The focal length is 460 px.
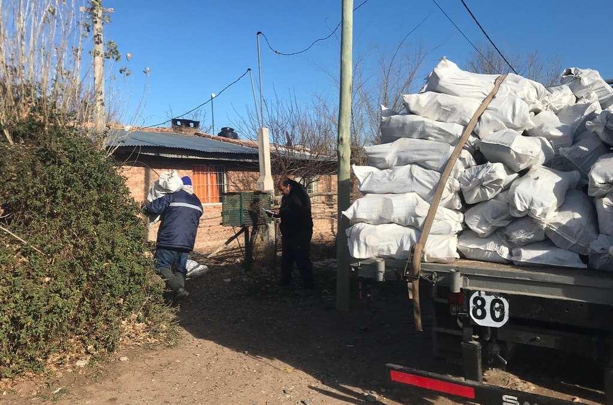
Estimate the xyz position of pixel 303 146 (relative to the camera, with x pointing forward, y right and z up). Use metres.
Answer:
(12.68, -0.08, 1.54)

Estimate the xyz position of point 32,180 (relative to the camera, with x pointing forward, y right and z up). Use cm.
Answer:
(371, -222, 18)

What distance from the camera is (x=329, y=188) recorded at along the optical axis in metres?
14.2

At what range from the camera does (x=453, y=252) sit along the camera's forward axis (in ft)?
10.9

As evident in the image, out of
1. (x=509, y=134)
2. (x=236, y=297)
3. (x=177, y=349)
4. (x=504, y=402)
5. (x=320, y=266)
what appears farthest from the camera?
(x=320, y=266)

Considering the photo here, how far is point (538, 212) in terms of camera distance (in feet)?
10.0

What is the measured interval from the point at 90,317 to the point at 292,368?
1.82m

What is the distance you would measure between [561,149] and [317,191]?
10.8 metres

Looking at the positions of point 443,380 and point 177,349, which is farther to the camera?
point 177,349

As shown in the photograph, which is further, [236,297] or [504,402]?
[236,297]

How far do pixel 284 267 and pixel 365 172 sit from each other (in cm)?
341

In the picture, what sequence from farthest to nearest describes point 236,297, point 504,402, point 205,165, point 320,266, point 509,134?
point 205,165
point 320,266
point 236,297
point 509,134
point 504,402

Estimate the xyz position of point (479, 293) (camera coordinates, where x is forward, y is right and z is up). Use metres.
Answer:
(3.05, 1.15, -0.60)

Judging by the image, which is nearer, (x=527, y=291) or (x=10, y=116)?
(x=527, y=291)

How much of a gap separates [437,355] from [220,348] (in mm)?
2245

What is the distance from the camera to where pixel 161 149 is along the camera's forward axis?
9.68m

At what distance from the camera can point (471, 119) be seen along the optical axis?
381 centimetres

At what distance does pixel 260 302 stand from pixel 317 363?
2.24m

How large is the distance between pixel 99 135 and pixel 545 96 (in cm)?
437

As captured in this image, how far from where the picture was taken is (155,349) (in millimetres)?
4480

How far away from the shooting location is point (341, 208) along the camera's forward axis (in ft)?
18.6

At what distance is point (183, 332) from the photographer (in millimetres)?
5078

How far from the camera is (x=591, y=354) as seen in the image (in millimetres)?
2895
